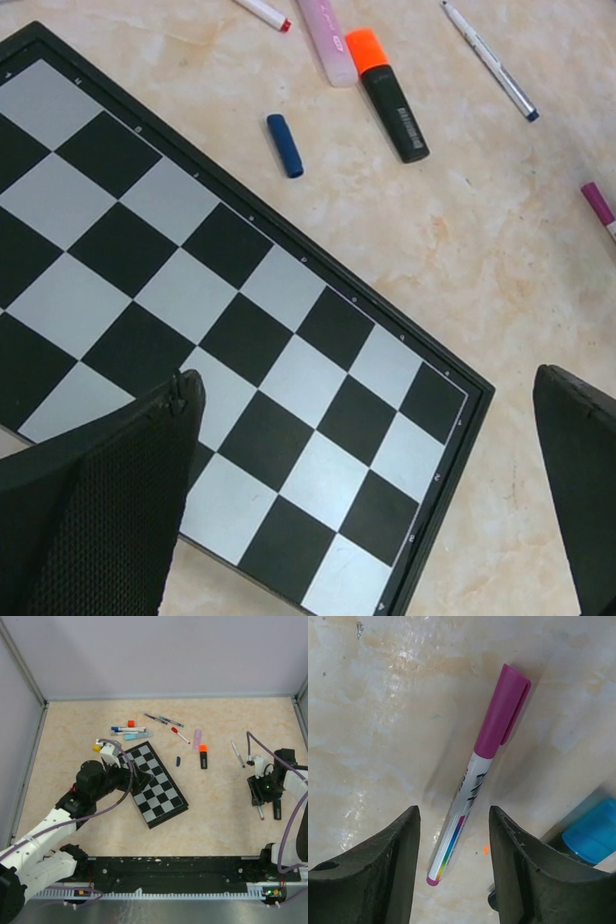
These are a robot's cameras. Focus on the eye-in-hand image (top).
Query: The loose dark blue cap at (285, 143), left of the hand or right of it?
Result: left
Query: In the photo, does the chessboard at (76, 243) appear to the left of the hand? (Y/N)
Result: Y
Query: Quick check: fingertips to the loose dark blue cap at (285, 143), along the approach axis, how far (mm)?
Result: roughly 229 millimetres
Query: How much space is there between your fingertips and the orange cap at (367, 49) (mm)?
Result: roughly 336 millimetres
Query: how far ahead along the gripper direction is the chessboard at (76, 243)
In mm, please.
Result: roughly 102 millimetres
